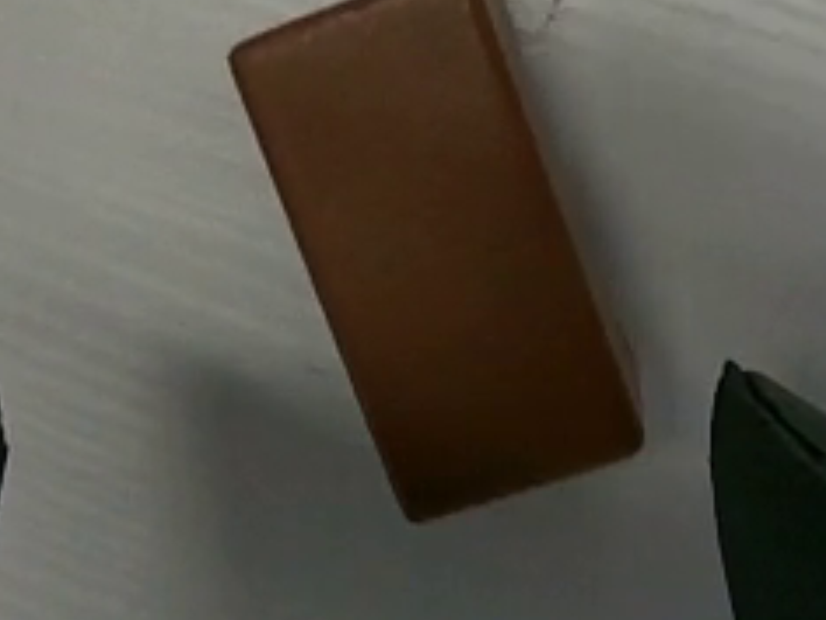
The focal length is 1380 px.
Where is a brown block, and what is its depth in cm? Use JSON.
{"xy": [491, 373], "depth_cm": 15.5}
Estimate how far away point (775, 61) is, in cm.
17.3
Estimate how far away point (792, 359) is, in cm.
17.9
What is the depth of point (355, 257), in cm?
15.5
